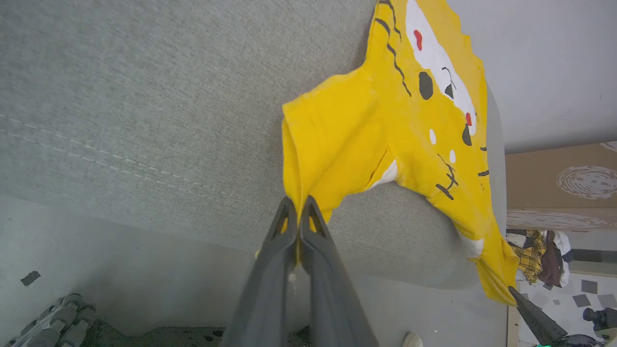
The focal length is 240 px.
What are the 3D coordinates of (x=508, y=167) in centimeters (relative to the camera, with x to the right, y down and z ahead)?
(86.4, 0.2, 100.2)

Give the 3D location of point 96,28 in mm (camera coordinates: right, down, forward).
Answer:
(-103, -68, 111)

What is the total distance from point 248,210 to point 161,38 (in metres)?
0.117

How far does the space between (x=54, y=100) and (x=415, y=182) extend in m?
0.269

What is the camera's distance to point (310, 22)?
0.591 feet

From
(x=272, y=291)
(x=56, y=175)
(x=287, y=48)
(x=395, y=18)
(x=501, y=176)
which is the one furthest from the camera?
(x=501, y=176)

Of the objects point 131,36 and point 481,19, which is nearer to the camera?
point 131,36

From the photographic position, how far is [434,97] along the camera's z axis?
285 mm

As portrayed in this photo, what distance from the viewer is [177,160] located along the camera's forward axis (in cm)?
14.0

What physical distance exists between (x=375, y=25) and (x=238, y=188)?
0.593ft

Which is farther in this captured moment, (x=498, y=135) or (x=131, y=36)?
(x=498, y=135)

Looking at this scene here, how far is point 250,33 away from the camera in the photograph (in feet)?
0.509

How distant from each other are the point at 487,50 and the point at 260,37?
2.602 feet

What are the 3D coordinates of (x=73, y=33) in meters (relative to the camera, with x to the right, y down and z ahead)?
(-0.110, -0.063, 0.106)

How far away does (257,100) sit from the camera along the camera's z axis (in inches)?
6.42

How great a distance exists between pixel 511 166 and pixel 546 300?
1.123 metres

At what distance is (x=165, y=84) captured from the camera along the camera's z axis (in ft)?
0.431

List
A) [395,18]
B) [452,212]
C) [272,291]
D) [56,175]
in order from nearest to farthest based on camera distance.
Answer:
[272,291], [56,175], [395,18], [452,212]

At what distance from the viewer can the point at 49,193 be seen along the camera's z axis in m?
0.109

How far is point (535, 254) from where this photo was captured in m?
1.143

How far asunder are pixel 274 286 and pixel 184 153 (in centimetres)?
11.0

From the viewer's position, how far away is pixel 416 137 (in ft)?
0.738

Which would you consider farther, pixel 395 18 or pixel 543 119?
pixel 543 119
